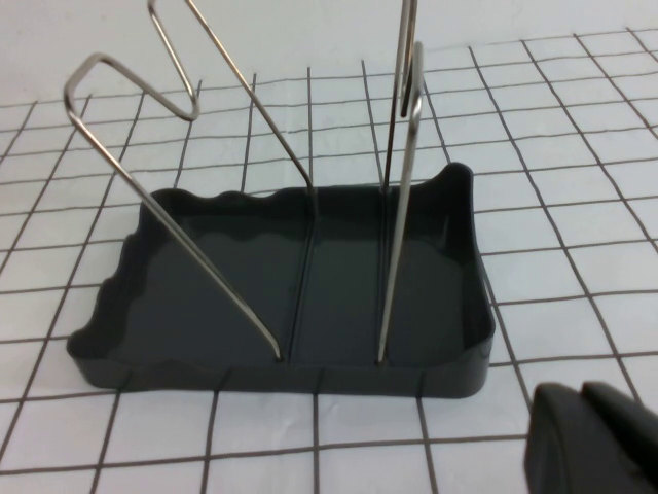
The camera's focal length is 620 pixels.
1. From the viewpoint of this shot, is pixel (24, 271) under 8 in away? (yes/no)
no
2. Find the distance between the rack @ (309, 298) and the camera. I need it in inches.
~14.0 in
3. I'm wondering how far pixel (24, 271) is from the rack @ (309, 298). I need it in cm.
~18.1 cm
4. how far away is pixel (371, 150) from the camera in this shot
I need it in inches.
~18.6 in
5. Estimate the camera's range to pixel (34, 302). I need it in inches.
~14.5 in
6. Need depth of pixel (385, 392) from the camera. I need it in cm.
~30.3 cm
